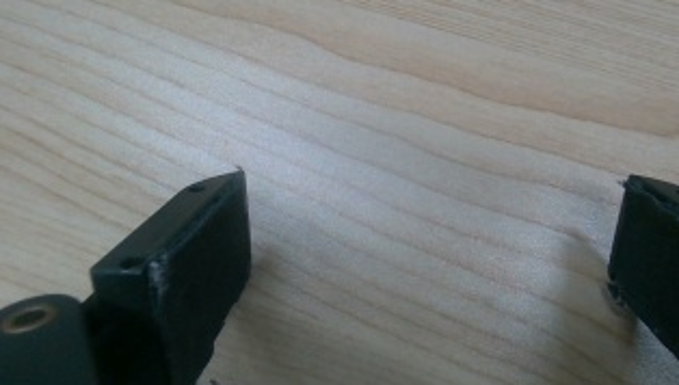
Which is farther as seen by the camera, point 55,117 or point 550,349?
point 55,117

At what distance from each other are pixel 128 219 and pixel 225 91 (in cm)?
4.1

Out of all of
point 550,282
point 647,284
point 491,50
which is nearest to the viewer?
point 647,284

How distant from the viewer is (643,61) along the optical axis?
0.404 ft

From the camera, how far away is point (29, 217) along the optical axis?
118 mm

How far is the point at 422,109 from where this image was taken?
0.400ft

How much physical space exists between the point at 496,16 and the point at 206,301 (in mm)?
113

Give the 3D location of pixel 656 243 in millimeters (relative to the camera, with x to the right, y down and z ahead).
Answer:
(52, 8, 73)

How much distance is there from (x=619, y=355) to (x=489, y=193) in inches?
1.72

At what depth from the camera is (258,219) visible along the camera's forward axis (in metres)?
0.113

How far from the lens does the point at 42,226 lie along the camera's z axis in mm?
117

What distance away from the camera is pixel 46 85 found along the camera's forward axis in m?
0.135

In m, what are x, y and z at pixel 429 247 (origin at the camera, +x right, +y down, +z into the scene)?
(0.020, 0.012, 0.106)

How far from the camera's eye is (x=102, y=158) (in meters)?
0.123

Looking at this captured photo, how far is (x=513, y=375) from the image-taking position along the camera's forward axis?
9.2 cm

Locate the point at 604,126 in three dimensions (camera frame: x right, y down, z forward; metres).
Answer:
(0.069, -0.017, 0.115)

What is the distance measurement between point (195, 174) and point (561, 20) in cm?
11.1

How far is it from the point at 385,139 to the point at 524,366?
6.1cm

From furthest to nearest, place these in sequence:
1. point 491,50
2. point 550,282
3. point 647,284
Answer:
1. point 491,50
2. point 550,282
3. point 647,284

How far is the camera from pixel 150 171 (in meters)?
0.120

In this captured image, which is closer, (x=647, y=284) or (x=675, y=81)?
(x=647, y=284)

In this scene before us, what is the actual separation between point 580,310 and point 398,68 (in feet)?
0.250

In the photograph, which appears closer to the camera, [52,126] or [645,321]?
[645,321]
